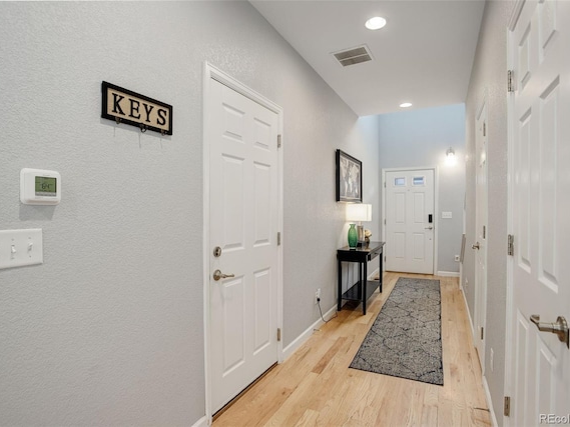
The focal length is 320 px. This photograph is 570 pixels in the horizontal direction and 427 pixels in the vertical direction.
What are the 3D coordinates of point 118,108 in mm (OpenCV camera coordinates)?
(-692, -438, 1341)

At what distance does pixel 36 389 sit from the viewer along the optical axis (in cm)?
109

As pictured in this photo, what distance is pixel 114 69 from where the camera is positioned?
1.33m

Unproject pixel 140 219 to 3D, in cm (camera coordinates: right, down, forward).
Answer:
(-65, 3, 145)

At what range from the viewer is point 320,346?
2966 millimetres

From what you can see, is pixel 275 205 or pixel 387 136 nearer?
pixel 275 205

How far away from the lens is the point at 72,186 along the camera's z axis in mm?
1189

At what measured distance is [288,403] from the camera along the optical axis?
82.3 inches

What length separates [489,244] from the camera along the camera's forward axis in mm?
2102

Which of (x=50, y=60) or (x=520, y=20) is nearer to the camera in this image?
(x=50, y=60)

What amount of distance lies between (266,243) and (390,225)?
4.57m

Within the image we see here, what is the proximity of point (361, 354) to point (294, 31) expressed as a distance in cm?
275

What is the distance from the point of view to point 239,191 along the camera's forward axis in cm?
216

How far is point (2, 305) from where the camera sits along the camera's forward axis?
1006mm

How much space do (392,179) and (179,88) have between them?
18.1ft

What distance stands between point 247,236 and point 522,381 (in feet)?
5.32

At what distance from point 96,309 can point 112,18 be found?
1.18 metres

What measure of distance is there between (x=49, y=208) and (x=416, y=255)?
6.16 meters

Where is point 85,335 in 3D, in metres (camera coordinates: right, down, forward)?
(-0.76, 0.47, 1.23)

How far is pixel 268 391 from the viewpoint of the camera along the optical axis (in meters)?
2.24

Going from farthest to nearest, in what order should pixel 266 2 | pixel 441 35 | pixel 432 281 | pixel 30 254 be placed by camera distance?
pixel 432 281 > pixel 441 35 > pixel 266 2 > pixel 30 254

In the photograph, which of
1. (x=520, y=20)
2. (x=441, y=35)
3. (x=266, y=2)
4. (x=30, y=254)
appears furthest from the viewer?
(x=441, y=35)
